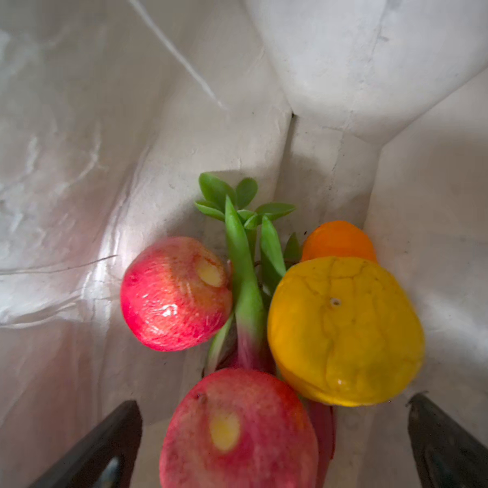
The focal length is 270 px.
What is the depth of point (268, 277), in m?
0.15
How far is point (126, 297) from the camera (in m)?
0.12
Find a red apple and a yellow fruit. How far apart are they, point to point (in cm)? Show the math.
Red apple: at (238, 432), depth ~ 9.7 cm
Yellow fruit: at (343, 330), depth ~ 9.3 cm
Offset across the image ~ 5.0 cm
Depth offset = 9.7 - 9.3 = 0.4 cm
Distance = sqrt(offset across the image**2 + depth offset**2) = sqrt(5.0**2 + 0.4**2) = 5.0 cm
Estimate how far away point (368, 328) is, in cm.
9.2
